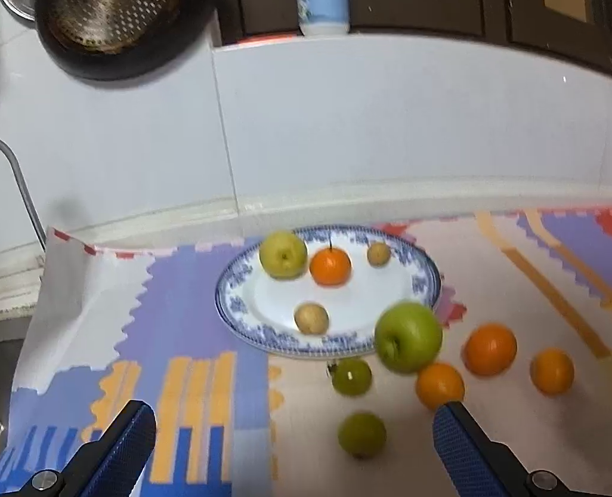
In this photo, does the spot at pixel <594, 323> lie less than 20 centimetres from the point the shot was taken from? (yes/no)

No

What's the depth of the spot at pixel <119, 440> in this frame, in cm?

7.5 centimetres

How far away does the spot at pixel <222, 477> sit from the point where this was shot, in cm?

19.0 centimetres

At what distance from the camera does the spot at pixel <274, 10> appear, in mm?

402 millimetres

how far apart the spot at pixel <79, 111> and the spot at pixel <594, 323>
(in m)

0.617 metres

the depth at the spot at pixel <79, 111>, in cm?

36.8 centimetres

